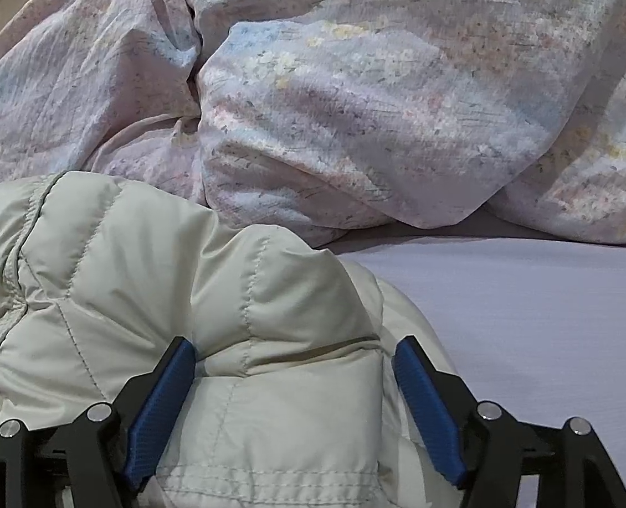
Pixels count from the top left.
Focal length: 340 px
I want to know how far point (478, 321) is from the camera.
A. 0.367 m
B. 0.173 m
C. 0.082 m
B.
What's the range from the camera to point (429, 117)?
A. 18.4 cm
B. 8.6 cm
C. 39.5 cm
A.
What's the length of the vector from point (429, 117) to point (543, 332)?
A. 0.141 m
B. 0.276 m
A.
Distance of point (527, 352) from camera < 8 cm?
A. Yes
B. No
B.
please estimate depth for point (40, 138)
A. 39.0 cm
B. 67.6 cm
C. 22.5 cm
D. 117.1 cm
C.
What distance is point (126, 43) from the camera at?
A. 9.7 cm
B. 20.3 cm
B.
